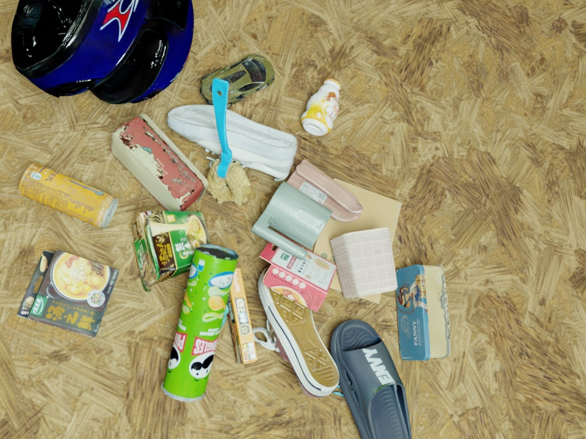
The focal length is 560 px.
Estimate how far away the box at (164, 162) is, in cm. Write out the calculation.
Edge pixels: (122, 124), (195, 202)
Real span ≈ 18.0 cm
Apparent span = √((195 − 122)² + (202 − 124)²) = 107 px
Distance = focal length × real span / apparent span = 560 × 18.0 / 107 = 94.2 cm
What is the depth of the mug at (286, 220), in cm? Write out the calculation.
Edge pixels: (266, 205), (317, 238)
Real span ≈ 10.5 cm
Apparent span = √((317 − 266)² + (238 − 205)²) = 61 px
Distance = focal length × real span / apparent span = 560 × 10.5 / 61 = 96.4 cm
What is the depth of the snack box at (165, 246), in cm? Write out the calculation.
Edge pixels: (148, 211), (148, 291)
Real span ≈ 13.2 cm
Apparent span = 291 − 211 = 80 px
Distance = focal length × real span / apparent span = 560 × 13.2 / 80 = 92.4 cm
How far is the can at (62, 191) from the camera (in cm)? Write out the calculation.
Edge pixels: (21, 176), (113, 214)
Real span ≈ 16.3 cm
Apparent span = √((113 − 21)² + (214 − 176)²) = 100 px
Distance = focal length × real span / apparent span = 560 × 16.3 / 100 = 91.3 cm
